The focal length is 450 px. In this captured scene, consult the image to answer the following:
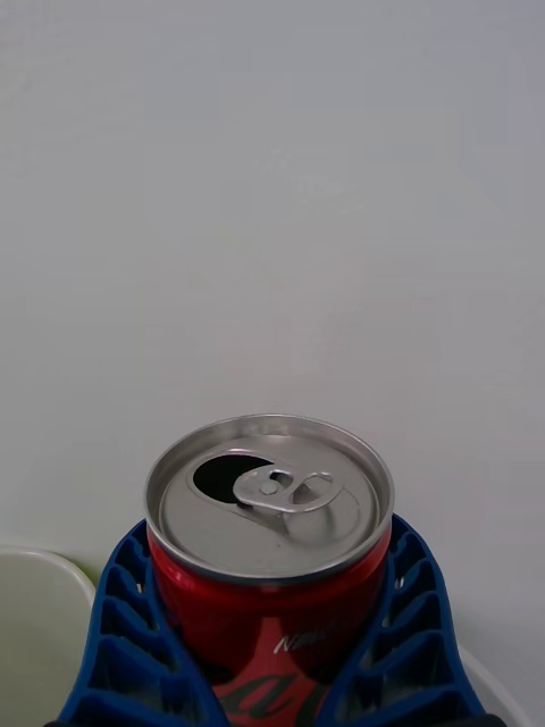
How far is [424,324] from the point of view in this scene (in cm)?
18.6

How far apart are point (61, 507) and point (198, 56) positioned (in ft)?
0.850

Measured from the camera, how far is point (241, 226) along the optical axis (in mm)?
190

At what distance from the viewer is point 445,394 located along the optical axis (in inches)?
7.65

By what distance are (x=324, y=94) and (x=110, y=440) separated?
0.646ft

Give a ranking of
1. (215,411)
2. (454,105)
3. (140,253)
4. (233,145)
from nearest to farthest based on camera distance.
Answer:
(454,105) → (233,145) → (140,253) → (215,411)

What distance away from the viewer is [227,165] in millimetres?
184

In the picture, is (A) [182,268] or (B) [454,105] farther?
(A) [182,268]

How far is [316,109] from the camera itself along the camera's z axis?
17.0cm

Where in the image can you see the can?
(270, 546)

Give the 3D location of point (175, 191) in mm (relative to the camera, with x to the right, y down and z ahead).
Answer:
(-40, -75, 191)

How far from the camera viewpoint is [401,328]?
0.189 m

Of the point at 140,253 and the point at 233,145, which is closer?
the point at 233,145

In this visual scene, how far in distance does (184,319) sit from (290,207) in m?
0.070

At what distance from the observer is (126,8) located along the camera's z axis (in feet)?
0.571

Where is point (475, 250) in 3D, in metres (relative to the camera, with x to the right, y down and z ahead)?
(0.081, -0.045, 0.173)

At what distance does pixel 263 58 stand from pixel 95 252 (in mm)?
108

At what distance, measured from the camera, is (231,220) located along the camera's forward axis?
0.190m
